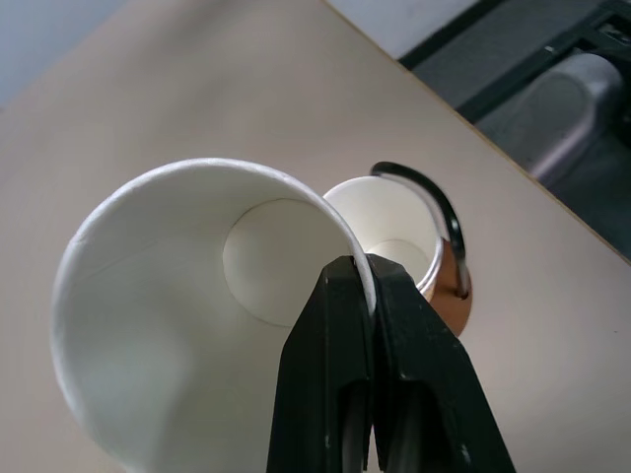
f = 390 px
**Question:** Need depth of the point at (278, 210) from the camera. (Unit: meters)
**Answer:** 0.136 m

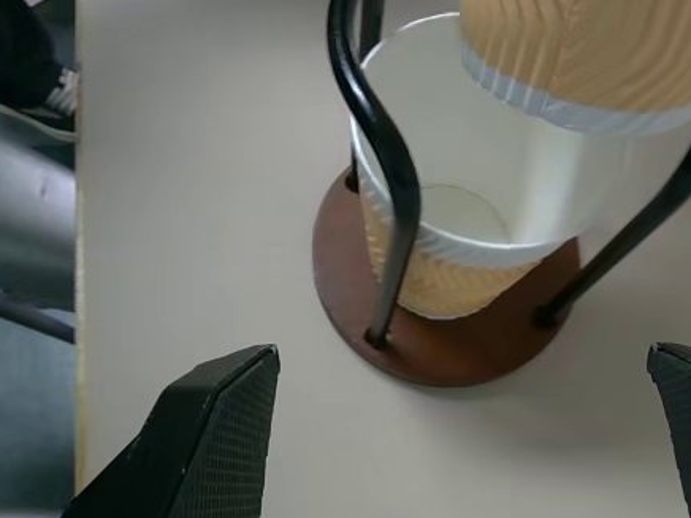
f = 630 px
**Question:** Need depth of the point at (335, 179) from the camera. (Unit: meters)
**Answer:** 0.265 m

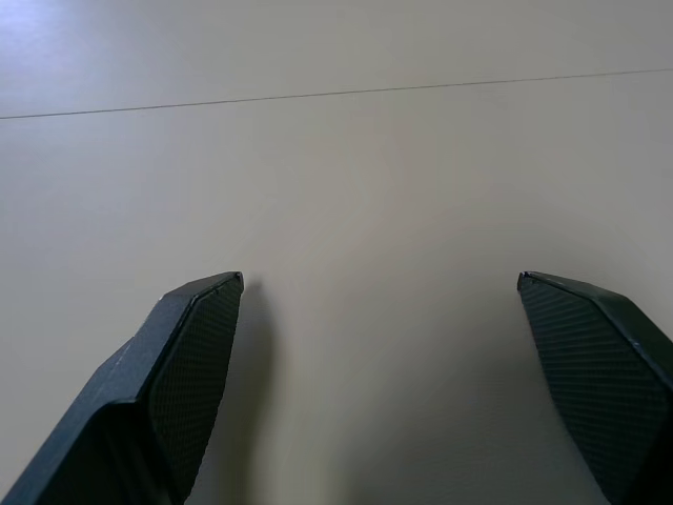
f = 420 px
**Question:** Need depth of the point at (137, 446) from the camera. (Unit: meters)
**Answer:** 0.060 m

